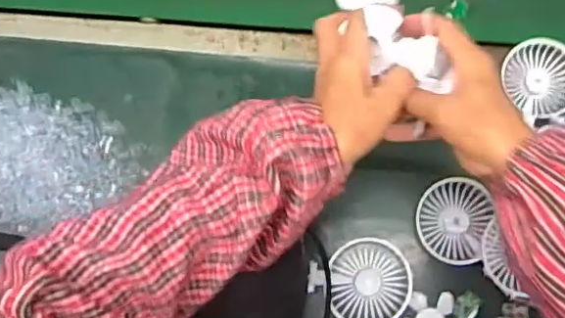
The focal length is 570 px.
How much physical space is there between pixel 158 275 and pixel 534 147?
0.799 feet

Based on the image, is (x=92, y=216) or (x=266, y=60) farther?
(x=266, y=60)

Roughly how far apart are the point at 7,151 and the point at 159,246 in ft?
1.258

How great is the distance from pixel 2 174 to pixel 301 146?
43.6cm

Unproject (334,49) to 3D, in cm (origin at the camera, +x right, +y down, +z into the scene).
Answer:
(4.1, -8.4, 42.5)

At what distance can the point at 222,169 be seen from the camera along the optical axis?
37.5 cm

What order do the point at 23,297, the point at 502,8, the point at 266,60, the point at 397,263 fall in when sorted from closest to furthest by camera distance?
1. the point at 23,297
2. the point at 397,263
3. the point at 266,60
4. the point at 502,8

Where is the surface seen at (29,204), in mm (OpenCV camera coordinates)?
(-258, 46, 662)

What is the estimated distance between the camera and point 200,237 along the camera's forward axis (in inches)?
14.63

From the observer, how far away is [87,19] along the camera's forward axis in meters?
0.732

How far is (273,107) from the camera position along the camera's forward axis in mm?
372

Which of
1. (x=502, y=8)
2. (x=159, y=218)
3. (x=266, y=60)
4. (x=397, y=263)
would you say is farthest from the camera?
(x=502, y=8)

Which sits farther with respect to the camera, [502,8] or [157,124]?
[502,8]

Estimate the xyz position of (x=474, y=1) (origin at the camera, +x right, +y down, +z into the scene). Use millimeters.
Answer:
(296, -243, 823)

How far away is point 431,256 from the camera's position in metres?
0.597

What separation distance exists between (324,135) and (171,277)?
0.416ft

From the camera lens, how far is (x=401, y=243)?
0.608 metres

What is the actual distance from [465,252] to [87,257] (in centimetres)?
38.8

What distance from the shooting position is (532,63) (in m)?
0.605

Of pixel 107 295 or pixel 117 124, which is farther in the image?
pixel 117 124

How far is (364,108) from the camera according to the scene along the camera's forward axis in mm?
386

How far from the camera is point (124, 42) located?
27.41 inches
